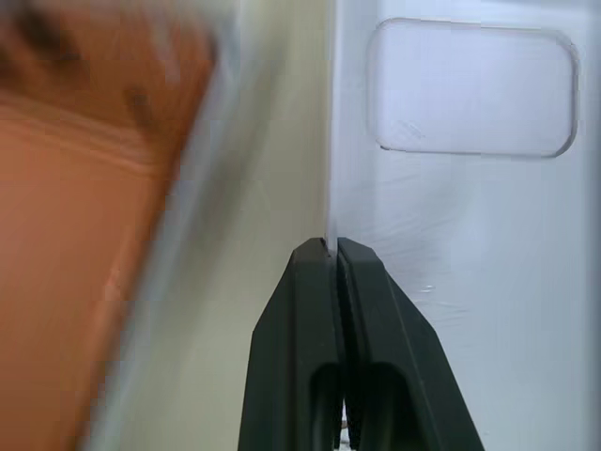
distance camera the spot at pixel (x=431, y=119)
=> I'd estimate 11 cm.
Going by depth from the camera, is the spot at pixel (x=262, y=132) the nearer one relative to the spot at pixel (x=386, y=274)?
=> No
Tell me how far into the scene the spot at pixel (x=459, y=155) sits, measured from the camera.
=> Depth: 11 cm.
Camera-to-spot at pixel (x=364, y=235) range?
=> Its depth is about 11 cm.
